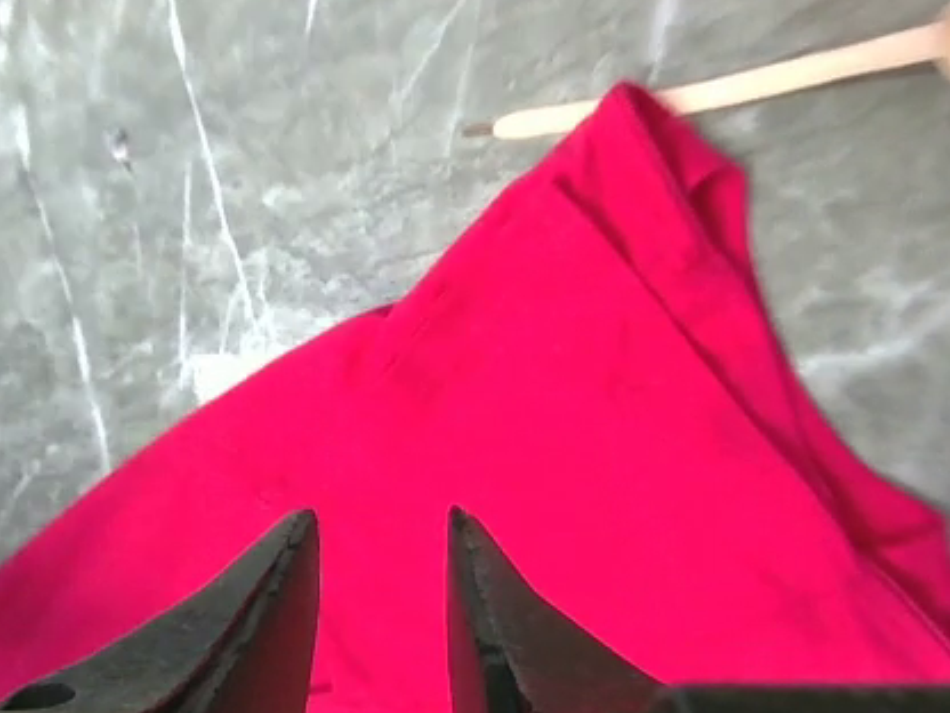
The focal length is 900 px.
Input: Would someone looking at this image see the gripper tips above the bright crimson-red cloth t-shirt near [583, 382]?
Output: no
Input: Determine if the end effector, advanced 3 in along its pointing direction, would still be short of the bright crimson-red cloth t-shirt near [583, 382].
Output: yes
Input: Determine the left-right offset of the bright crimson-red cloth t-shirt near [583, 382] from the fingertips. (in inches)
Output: 2.8 right
